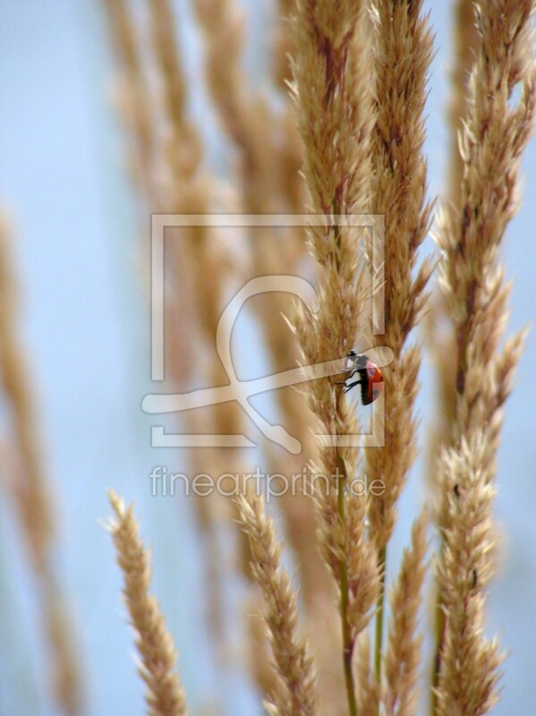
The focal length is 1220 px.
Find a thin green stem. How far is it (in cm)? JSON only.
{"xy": [379, 613], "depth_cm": 16.6}
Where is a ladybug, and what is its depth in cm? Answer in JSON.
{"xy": [364, 377], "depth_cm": 16.5}
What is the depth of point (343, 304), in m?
0.153
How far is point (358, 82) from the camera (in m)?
0.151
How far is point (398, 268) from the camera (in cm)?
15.7
